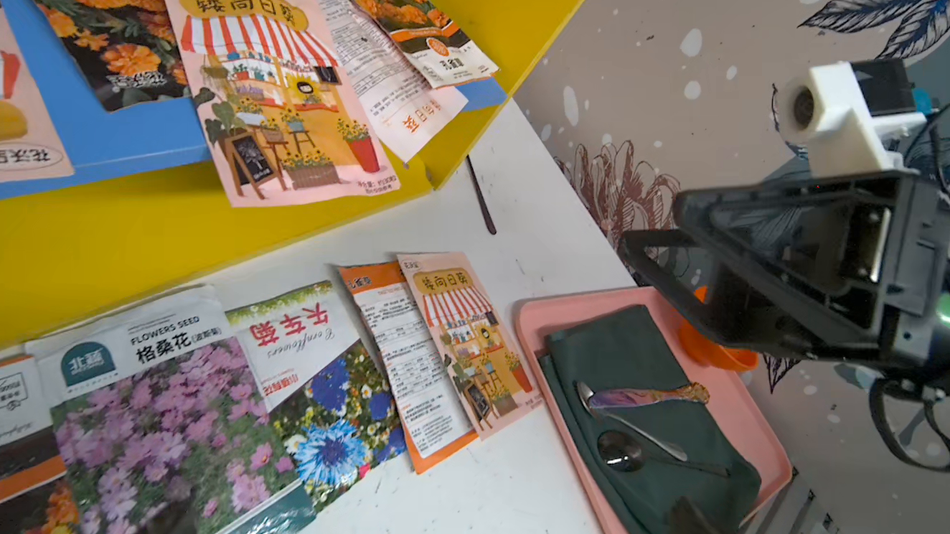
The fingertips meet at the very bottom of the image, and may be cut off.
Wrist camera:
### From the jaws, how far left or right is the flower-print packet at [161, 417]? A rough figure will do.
7in to the left

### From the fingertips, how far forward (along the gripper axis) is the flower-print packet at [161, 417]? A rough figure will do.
Approximately 6in

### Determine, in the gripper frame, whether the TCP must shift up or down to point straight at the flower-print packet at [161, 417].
Down

